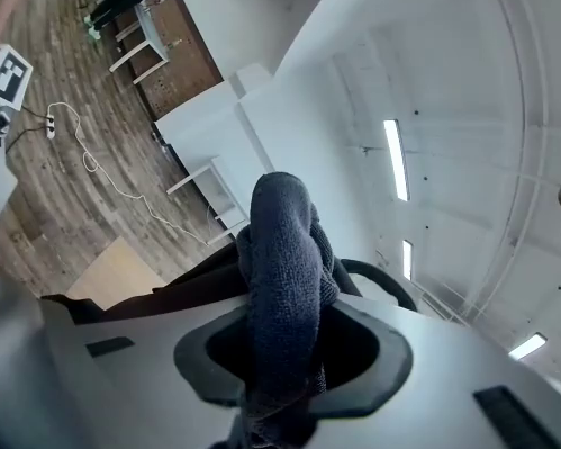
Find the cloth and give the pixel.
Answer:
(283, 293)

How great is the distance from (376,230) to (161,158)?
4.951 m

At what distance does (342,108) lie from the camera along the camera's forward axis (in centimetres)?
271.4

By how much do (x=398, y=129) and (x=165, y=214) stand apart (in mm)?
2987

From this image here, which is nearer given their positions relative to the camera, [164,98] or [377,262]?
[164,98]

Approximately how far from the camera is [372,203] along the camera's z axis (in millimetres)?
3734

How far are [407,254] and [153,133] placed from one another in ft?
16.258

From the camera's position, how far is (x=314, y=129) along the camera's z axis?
2871 millimetres

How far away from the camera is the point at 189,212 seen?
244.5 cm

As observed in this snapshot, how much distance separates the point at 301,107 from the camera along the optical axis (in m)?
2.644

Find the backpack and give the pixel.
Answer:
(163, 288)

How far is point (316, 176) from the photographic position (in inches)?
129.70

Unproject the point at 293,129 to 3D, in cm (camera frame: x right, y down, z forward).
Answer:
(22.6, -172.1, 281.7)

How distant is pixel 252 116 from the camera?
2596mm

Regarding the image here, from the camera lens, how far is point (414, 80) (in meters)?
1.357

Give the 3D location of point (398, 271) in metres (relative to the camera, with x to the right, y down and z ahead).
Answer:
(3.288, 1.405, 4.120)

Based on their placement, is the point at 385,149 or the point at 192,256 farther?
the point at 385,149

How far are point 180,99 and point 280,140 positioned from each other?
6.371ft

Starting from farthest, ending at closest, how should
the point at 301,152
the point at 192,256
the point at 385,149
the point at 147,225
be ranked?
the point at 301,152 → the point at 385,149 → the point at 192,256 → the point at 147,225
